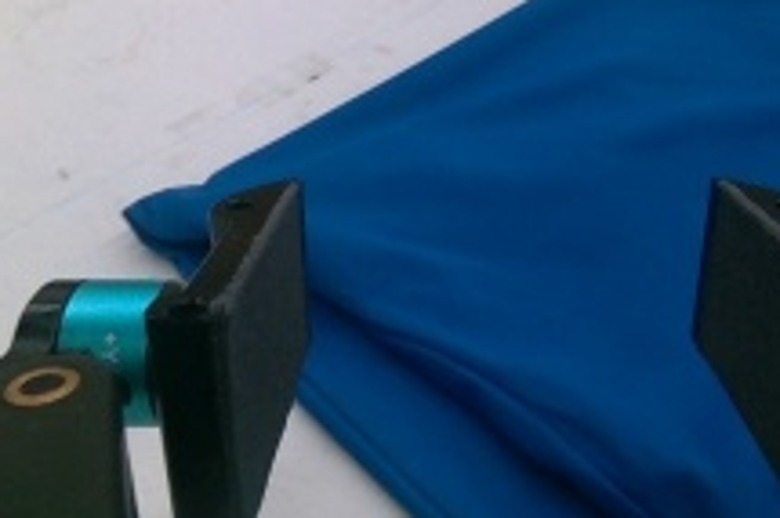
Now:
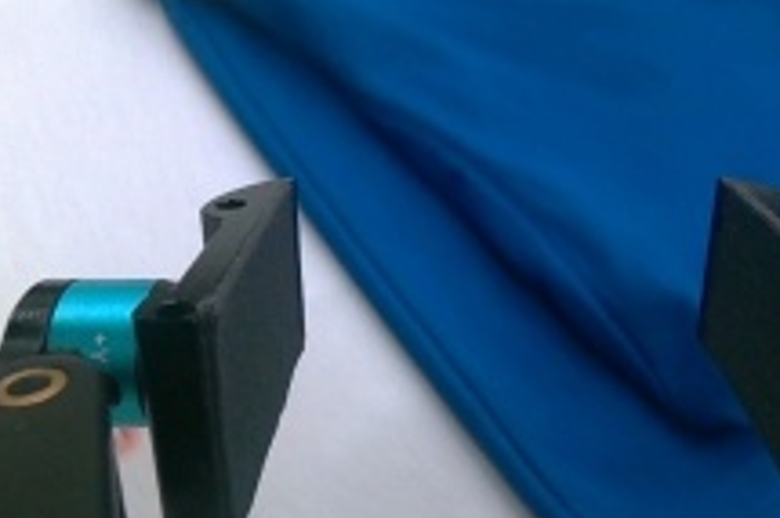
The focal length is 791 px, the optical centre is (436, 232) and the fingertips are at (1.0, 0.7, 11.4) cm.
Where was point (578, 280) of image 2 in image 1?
[594, 469]
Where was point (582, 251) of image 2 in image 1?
[589, 435]
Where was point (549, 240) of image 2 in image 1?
[558, 430]
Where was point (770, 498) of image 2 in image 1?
out of view
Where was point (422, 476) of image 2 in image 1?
out of view
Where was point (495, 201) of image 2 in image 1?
[506, 404]
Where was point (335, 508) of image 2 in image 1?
out of view
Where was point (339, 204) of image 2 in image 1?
[355, 416]
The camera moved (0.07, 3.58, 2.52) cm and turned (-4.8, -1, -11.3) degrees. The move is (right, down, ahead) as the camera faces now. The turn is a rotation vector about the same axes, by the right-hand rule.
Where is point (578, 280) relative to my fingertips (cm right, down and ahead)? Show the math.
In image 1: (594, 469)
Lens distortion: small
With the camera's turn undone = (594, 469) rotated by (4.8, 1, 11.3) degrees = (562, 426)
Shift in y = 426 - 280 = 146 px
Pixels from centre = 426 - 232 = 194 px
Depth = (focal length * move down - pixels from centre * move ahead) / shift = (791 * 3.58 - 194 * 2.52) / 146 = (2831.78 - 488.88) / 146 = 2342.9 / 146 = 16.0 cm
Right of the camera = (x - centre x) * depth / focal length = (578 - 436) * 16.0 / 791 = 2.9 cm
Down from the camera = (y - centre y) * depth / focal length = (280 - 232) * 16.0 / 791 = 1.0 cm
Offset = (right, down, depth) - fingertips = (2.9, 1.0, 16.0) - (1.0, 0.7, 11.4) = (1.9, 0.3, 4.6) cm
Between the fingers? no
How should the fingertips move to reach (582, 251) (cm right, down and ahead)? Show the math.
In image 1: (589, 435)
Lens distortion: small
With the camera's turn undone = (589, 435) rotated by (4.8, 1, 11.3) degrees = (565, 393)
Shift in y = 393 - 251 = 142 px
Pixels from centre = 393 - 232 = 161 px
Depth = (focal length * move down - pixels from centre * move ahead) / shift = (791 * 3.58 - 161 * 2.52) / 142 = (2831.78 - 405.72) / 142 = 2426.06 / 142 = 17.1 cm
Right of the camera = (x - centre x) * depth / focal length = (582 - 436) * 17.1 / 791 = 3.2 cm
Down from the camera = (y - centre y) * depth / focal length = (251 - 232) * 17.1 / 791 = 0.4 cm
Offset = (right, down, depth) - fingertips = (3.2, 0.4, 17.1) - (1.0, 0.7, 11.4) = (2.2, -0.3, 5.7) cm
Between the fingers? no
